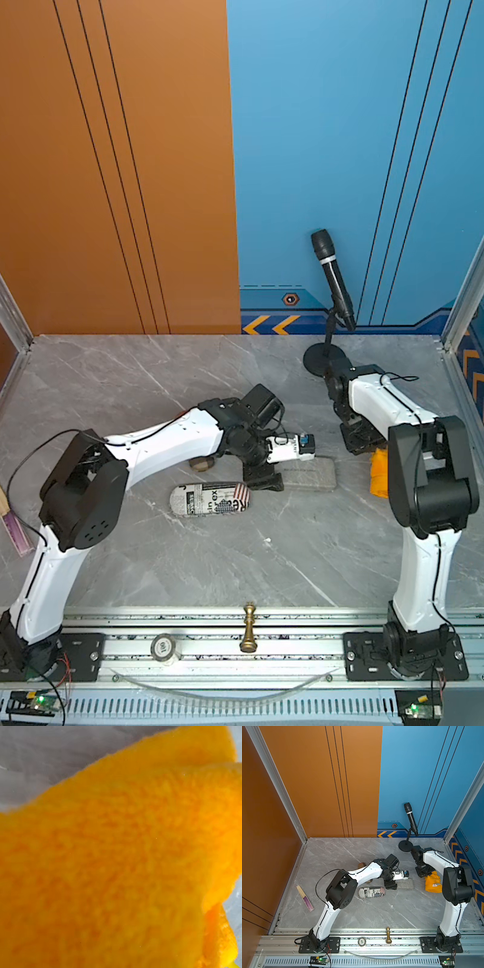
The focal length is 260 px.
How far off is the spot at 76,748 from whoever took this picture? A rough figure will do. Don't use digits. Eleven centimetres
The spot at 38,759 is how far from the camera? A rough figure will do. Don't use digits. Eleven centimetres
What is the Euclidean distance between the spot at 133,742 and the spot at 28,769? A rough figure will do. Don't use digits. Five centimetres
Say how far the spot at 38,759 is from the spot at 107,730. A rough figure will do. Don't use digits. Three centimetres
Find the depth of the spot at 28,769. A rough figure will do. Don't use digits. Eleven centimetres
